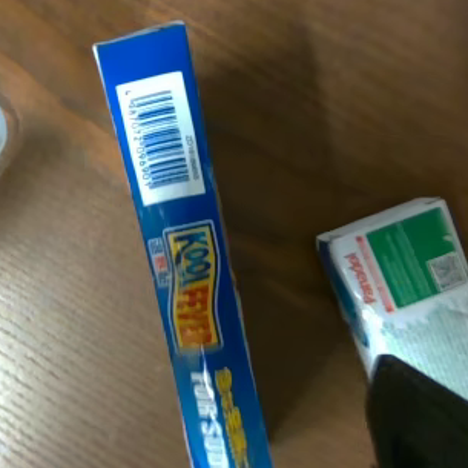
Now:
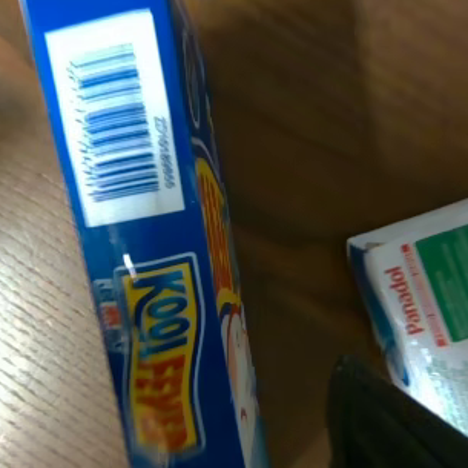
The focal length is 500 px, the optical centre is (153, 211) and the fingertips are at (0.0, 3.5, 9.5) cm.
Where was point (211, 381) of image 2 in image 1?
[225, 301]
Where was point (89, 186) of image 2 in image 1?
[145, 179]
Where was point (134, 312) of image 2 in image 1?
[176, 256]
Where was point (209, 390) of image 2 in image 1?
[224, 307]
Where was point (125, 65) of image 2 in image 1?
[166, 104]
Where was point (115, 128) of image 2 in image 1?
[161, 142]
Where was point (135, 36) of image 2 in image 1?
[173, 86]
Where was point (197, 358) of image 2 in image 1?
[216, 286]
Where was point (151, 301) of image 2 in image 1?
[186, 250]
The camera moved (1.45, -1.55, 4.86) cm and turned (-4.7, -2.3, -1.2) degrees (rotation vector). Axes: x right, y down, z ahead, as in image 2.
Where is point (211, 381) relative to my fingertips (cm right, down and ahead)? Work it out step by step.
Same point in image 1: (225, 301)
Lens distortion: small
Corrected for the turn = (225, 301) rotated by (4.7, 2.3, 1.2) degrees = (243, 261)
Parallax in y = 261 − 381 = -120 px
Pixels from centre = 261 − 211 = 50 px
Depth = (focal length × move down − pixels from centre × move ahead) / parallax = (500 × (-1.55) − 50 × 4.86) / (-120) = (-775 − 243) / (-120) = -1018 / (-120) = 8.5 cm
Right of the camera = (x − centre x) × depth / focal length = (211 − 153) × 8.5 / 500 = 1.0 cm
Down from the camera = (y − centre y) × depth / focal length = (381 − 211) × 8.5 / 500 = 2.9 cm
From the fingertips = (right, down, depth) − fingertips = (1.0, 2.9, 8.5) − (0.0, 3.5, 9.5) = (1.0, -0.6, -1.0) cm
Between the fingers? yes
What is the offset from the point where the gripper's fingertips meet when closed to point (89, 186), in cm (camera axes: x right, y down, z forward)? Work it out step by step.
Same point in image 1: (145, 179)
Lens distortion: small
Corrected for the turn = (145, 179) rotated by (4.7, 2.3, 1.2) degrees = (166, 138)
Parallax in x = 166 − 89 = 77 px
Pixels from centre = 166 − 153 = 13 px
Depth = (focal length × move right − pixels from centre × move ahead) / parallax = (500 × 1.45 − 13 × 4.86) / 77 = (725 − 63.18) / 77 = 661.82 / 77 = 8.6 cm
Right of the camera = (x − centre x) × depth / focal length = (89 − 153) × 8.6 / 500 = -1.1 cm
Down from the camera = (y − centre y) × depth / focal length = (186 − 211) × 8.6 / 500 = -0.4 cm
From the fingertips = (right, down, depth) − fingertips = (-1.1, -0.4, 8.6) − (0.0, 3.5, 9.5) = (-1.1, -3.9, -0.9) cm
Between the fingers? no
